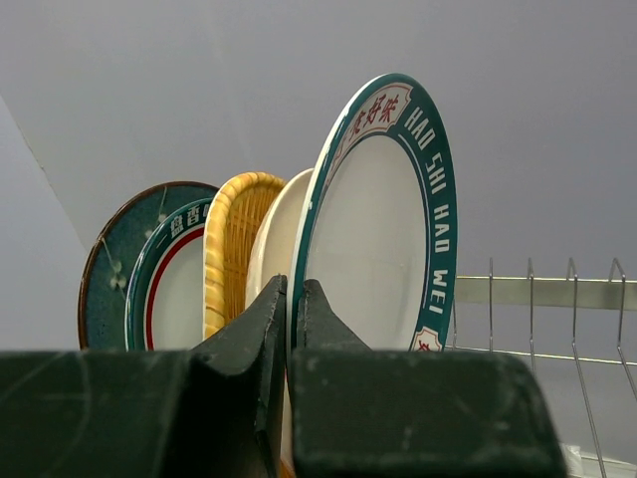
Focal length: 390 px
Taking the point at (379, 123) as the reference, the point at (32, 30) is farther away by 33.6 centimeters.
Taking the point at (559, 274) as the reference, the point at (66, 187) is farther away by 21.4 centimeters.
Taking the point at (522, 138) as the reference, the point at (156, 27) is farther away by 8.3 centimeters.
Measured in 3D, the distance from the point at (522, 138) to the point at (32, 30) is 63.5 centimeters.
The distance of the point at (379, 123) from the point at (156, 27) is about 40.9 centimeters.
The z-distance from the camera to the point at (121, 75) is 51.7 centimeters.
